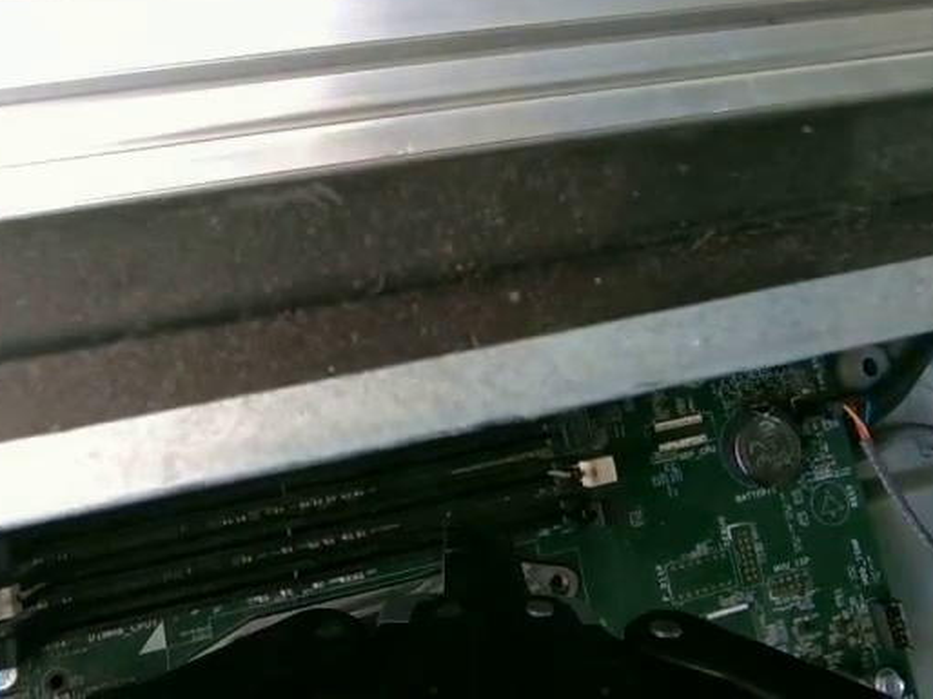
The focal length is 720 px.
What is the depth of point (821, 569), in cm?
20.2
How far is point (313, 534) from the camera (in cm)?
18.2
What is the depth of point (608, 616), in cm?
19.1
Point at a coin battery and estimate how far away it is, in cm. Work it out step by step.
Pixel: (761, 443)
Edge pixels: (722, 433), (803, 460)
Span in the image = √((803 − 722)² + (460 − 433)²) = 85 px
Physical span ≈ 2.4 cm
Distance from the camera = focal length × physical span ÷ span in the image = 720 × 2.4 ÷ 85 = 20.3 cm
